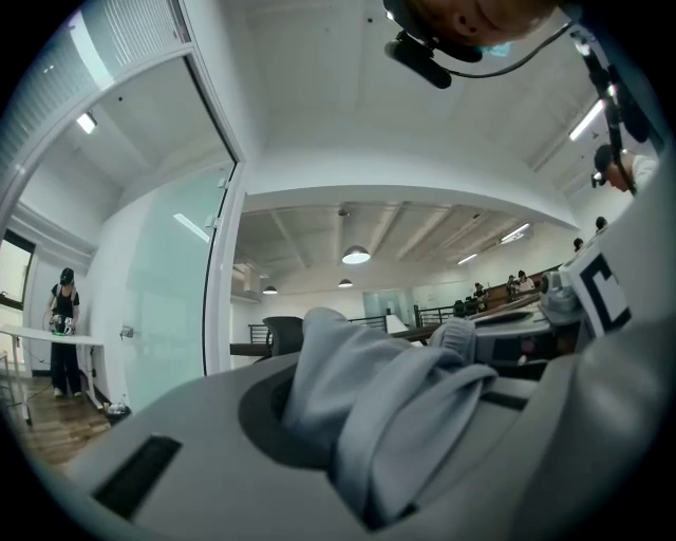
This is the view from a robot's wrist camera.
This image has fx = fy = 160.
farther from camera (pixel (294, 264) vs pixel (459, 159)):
Pixel (294, 264)
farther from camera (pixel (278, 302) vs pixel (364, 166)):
Pixel (278, 302)
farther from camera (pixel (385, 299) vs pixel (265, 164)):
Pixel (385, 299)
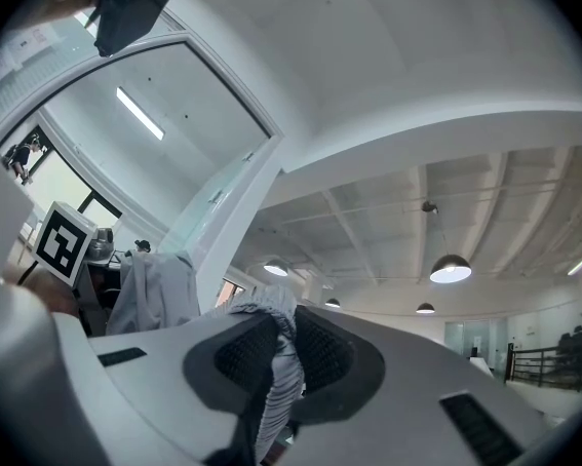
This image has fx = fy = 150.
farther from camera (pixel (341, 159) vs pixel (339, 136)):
Pixel (339, 136)
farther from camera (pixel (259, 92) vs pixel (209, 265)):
Pixel (259, 92)
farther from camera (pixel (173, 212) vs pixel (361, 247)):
Pixel (361, 247)
